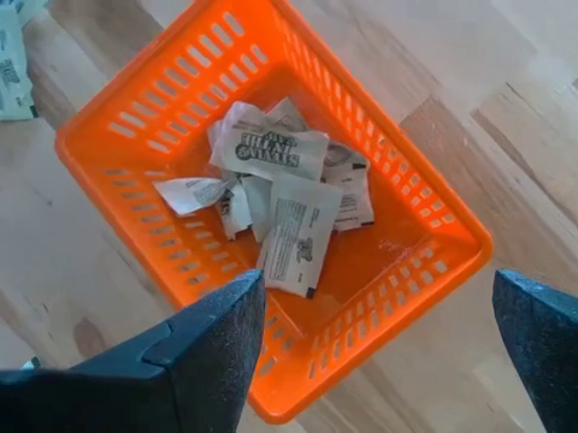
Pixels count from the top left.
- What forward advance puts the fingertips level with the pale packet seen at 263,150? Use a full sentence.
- Ignoring sideways offset, the pale packet seen at 263,150 is ahead of the fingertips along the gripper's pointing direction by 9.7 centimeters.
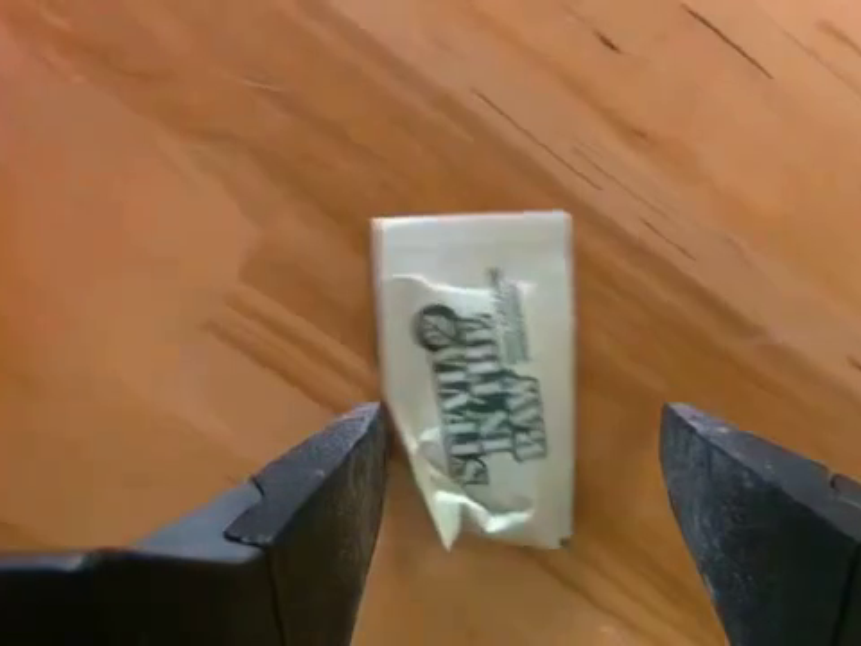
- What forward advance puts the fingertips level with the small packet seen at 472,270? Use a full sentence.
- Ignoring sideways offset, the small packet seen at 472,270 is ahead of the fingertips along the gripper's pointing direction by 0.7 centimeters.
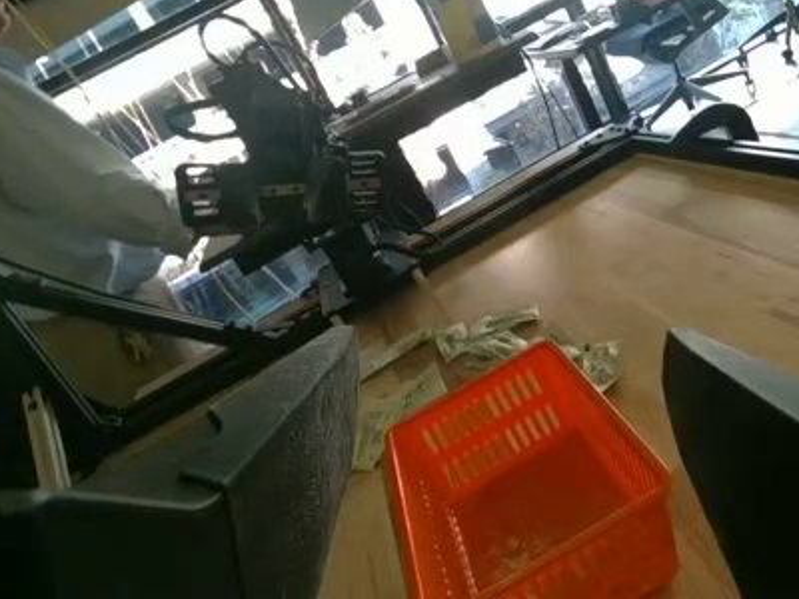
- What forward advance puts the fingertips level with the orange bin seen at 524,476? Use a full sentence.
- Ignoring sideways offset, the orange bin seen at 524,476 is ahead of the fingertips along the gripper's pointing direction by 20.3 centimeters.
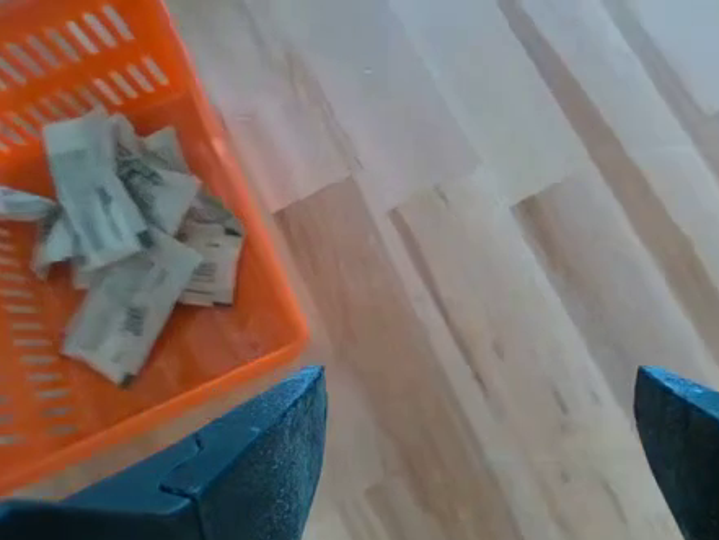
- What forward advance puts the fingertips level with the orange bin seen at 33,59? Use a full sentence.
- Ignoring sideways offset, the orange bin seen at 33,59 is ahead of the fingertips along the gripper's pointing direction by 11.6 centimeters.
